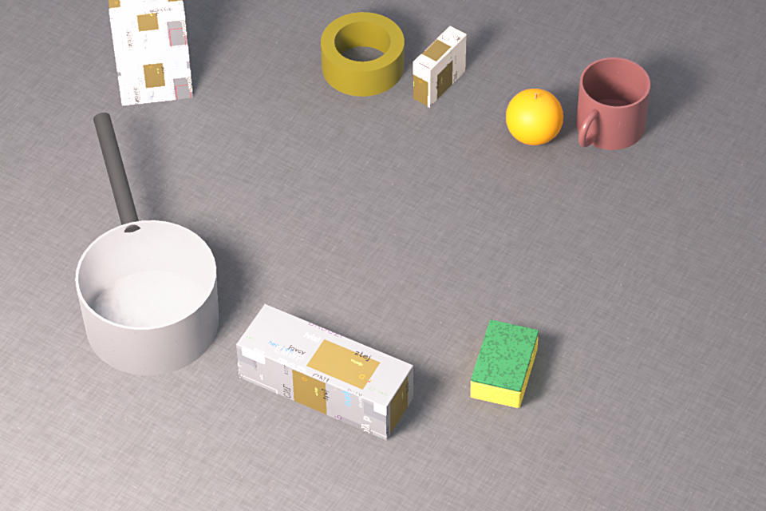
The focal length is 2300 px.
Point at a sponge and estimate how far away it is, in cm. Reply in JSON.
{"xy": [504, 363], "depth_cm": 276.4}
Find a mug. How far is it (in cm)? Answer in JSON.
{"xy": [612, 104], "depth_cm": 308.2}
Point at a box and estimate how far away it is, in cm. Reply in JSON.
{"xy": [439, 66], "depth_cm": 304.9}
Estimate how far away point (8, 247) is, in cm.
293.5
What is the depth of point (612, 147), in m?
3.031
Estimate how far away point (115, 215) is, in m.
2.968
